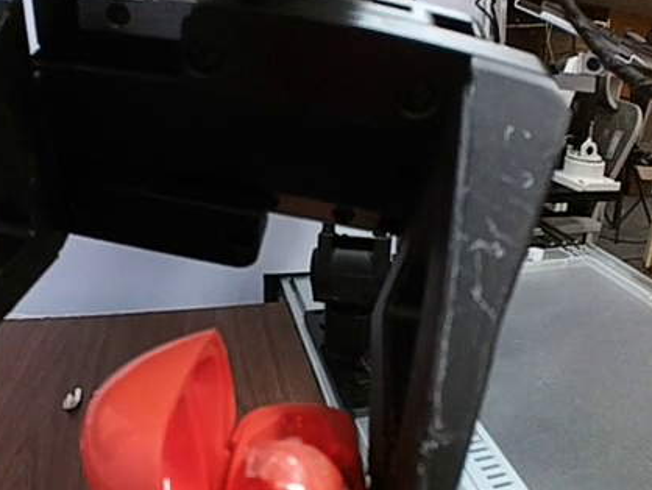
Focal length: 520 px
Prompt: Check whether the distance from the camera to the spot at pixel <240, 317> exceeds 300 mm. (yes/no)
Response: yes

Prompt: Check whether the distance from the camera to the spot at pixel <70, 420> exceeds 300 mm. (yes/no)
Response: yes

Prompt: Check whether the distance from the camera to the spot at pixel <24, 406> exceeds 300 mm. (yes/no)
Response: yes

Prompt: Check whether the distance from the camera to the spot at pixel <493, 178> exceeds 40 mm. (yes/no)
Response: yes

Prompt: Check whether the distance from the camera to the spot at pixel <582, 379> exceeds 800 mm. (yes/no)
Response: no

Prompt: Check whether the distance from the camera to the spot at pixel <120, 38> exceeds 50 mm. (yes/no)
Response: yes

